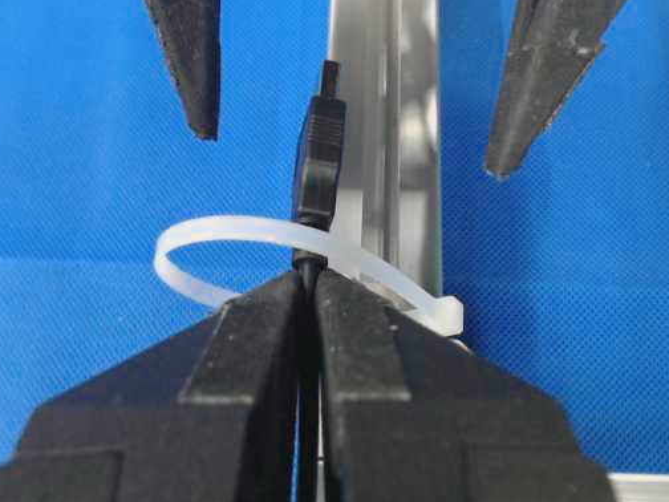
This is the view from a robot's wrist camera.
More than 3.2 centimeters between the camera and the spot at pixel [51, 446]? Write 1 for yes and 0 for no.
1

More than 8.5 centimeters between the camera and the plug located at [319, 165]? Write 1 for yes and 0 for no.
1

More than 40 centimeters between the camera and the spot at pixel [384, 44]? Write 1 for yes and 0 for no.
0

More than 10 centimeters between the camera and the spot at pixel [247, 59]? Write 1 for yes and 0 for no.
1

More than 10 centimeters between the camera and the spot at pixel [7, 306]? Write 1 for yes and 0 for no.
1

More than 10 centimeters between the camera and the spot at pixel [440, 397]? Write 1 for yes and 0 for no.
0

